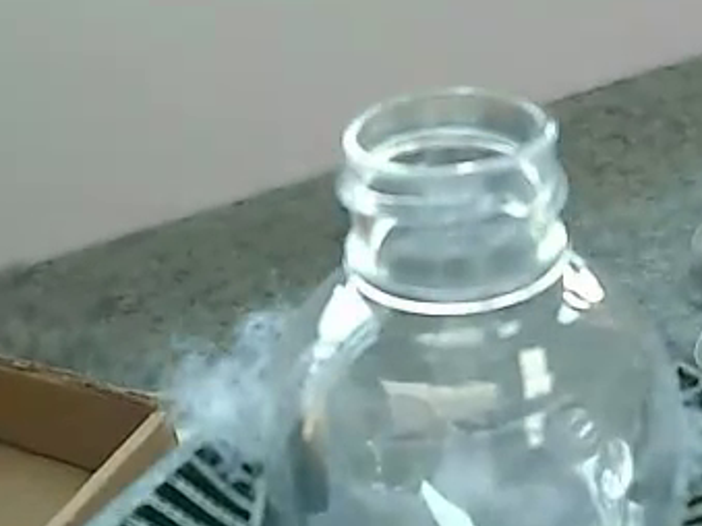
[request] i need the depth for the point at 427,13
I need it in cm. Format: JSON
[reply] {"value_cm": 46.4}
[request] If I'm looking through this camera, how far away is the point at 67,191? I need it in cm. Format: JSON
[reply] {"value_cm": 45.3}
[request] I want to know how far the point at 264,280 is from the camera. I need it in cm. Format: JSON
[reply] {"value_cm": 41.0}
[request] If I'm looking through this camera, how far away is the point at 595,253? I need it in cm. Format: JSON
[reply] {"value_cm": 37.7}
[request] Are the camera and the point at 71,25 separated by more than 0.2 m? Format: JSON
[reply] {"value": true}
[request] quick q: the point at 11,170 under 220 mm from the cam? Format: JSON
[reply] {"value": false}
